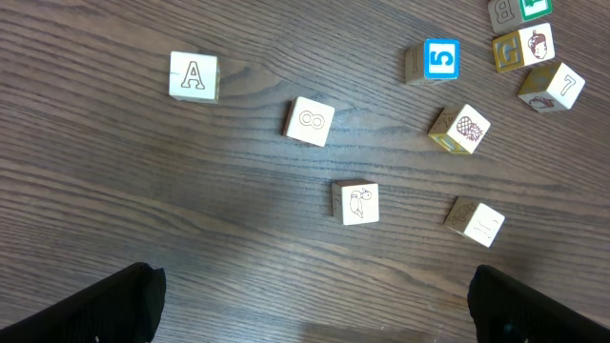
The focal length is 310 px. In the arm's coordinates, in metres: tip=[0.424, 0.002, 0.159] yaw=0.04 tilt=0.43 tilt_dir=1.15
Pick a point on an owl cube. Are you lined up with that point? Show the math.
Owl cube: at (355, 202)
Spot straight below the gripper: (266, 198)
Offset right in the picture ≈ 0.067 m
Offset up in the picture ≈ 0.000 m
Picture right, in the arm's axes = (cos(yaw), sin(yaw)) = (cos(0.04), sin(0.04)) = (0.999, 0.040)
Picture up, in the arm's axes = (-sin(yaw), cos(yaw)) = (-0.040, 0.999)
Move = offset right × picture right + offset up × picture up = 0.067 × (0.999, 0.040) + 0.000 × (-0.040, 0.999) = (0.067, 0.003) m
Target = tip + move = (0.424, 0.002) + (0.067, 0.003) = (0.491, 0.005) m
Length of the move = √(0.067² + 0.003²) = 0.067 m
Lined up (within 0.02 m)? 0.067 ≥ 0.02, so no
